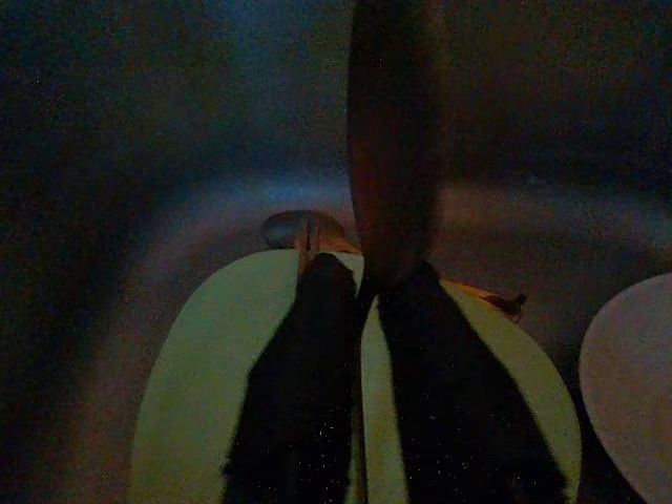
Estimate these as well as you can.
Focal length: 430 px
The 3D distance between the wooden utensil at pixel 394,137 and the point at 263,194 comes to 23.6 cm.
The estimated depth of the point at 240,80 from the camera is 25.1 cm.
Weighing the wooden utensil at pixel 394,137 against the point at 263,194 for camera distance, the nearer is the wooden utensil at pixel 394,137.
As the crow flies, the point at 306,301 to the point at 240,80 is 20.8 cm.
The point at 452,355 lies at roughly 6.6 cm from the camera.
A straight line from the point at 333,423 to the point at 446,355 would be 2.0 cm long.
